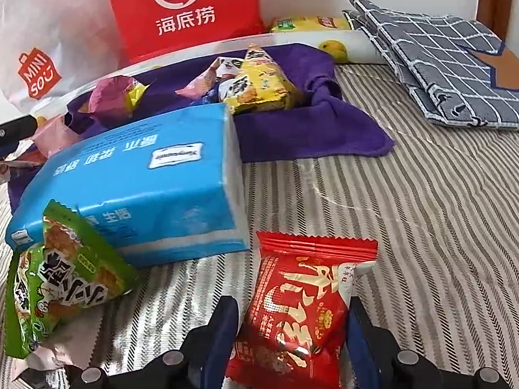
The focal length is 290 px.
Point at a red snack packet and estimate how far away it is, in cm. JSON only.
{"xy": [290, 338], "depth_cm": 10.1}
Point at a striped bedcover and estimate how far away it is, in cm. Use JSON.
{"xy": [506, 265], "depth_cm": 13.8}
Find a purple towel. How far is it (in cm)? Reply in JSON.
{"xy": [323, 127], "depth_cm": 19.5}
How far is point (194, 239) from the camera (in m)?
0.143
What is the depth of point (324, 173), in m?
0.200
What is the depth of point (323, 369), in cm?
9.8
